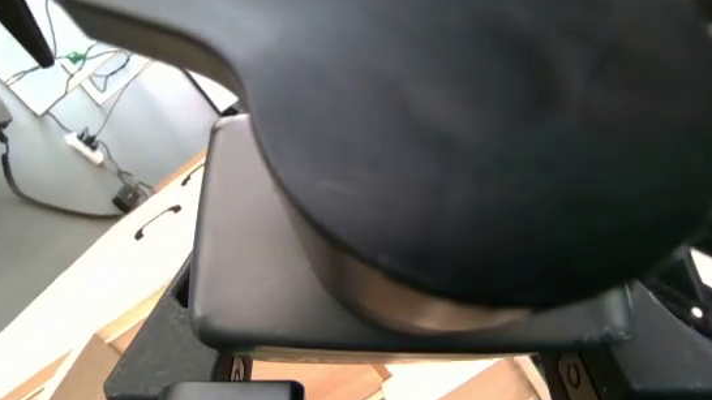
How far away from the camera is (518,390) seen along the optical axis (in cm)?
68.0

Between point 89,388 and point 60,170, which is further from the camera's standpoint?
point 60,170

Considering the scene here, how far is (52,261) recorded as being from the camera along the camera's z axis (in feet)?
4.640

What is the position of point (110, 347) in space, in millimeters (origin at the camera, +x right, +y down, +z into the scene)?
(-315, 189, 534)

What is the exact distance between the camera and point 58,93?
79.59 inches

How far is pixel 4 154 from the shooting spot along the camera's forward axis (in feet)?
5.033

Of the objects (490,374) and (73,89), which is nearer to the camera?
(490,374)

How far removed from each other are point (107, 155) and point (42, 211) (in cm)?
66.4

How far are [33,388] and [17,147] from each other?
1585 mm

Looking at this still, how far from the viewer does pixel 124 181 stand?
2.114m

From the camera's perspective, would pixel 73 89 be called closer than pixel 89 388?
No

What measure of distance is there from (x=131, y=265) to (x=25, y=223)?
108.6 cm

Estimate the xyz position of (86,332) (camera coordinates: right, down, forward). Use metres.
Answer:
(-0.335, 0.166, 0.519)

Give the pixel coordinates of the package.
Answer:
(249, 252)

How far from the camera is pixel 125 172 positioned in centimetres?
217.2

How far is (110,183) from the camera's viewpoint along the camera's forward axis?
6.590 feet

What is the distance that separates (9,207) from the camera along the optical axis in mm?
1403

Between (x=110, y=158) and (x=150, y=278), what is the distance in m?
1.896
